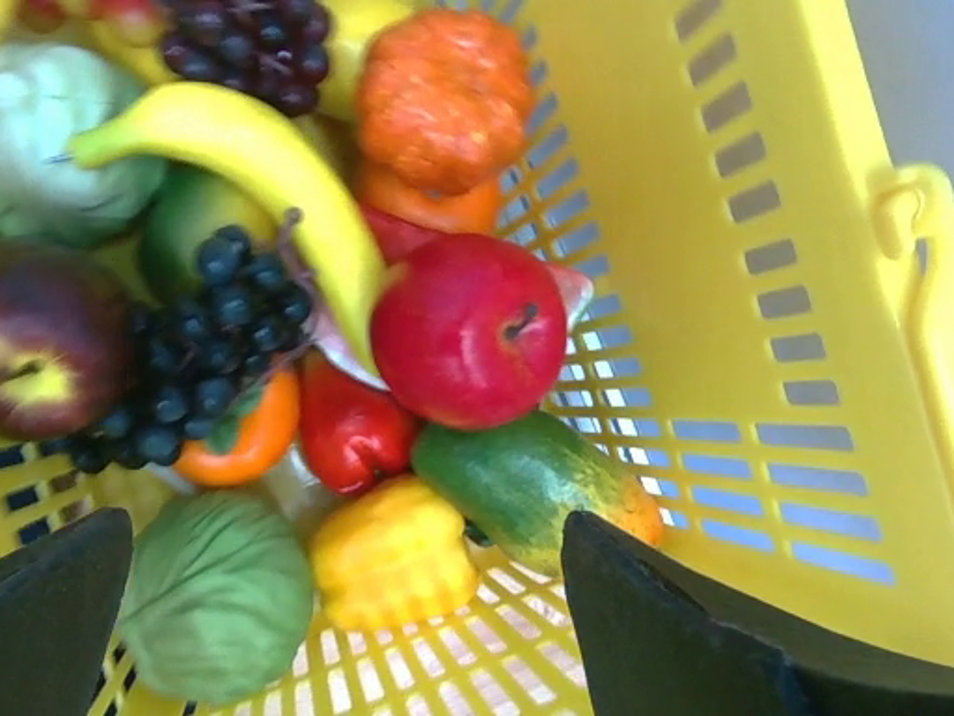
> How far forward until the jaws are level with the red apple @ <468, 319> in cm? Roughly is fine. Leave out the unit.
13
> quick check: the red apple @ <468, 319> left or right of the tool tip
right
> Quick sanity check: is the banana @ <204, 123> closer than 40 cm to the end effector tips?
yes
